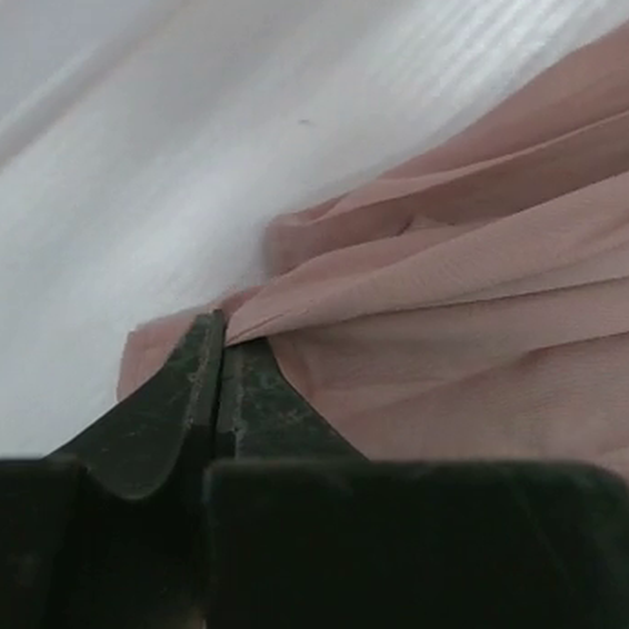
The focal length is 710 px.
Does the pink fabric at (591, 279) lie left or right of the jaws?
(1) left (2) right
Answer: (2) right
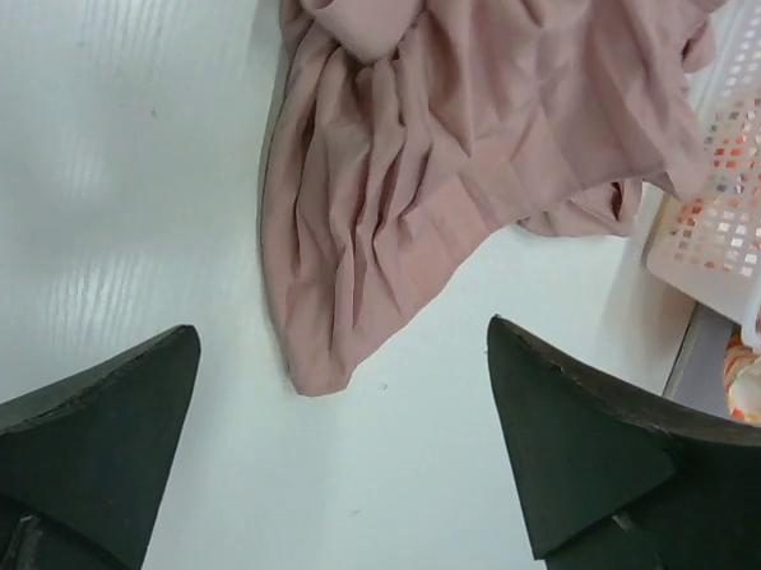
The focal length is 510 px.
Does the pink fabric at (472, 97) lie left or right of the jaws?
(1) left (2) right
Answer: (2) right
